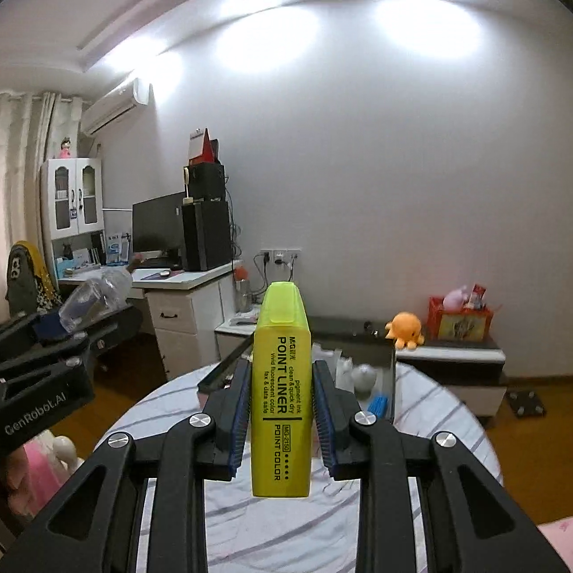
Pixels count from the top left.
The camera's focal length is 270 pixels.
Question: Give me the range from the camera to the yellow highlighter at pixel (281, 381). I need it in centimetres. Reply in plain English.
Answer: From where the picture was taken, the yellow highlighter at pixel (281, 381) is about 10.1 centimetres away.

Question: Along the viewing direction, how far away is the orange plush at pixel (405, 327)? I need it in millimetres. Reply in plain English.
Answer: The orange plush at pixel (405, 327) is at a depth of 1131 millimetres.

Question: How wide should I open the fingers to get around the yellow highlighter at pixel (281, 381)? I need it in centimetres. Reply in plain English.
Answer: A gripper closing on the yellow highlighter at pixel (281, 381) needs an opening of about 2.3 centimetres.

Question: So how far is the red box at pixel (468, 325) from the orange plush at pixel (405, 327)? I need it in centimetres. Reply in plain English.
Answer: The straight-line distance between the red box at pixel (468, 325) and the orange plush at pixel (405, 327) is 34.9 centimetres.

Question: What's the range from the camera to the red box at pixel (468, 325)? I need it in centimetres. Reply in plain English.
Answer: The red box at pixel (468, 325) lies at roughly 108.1 centimetres from the camera.

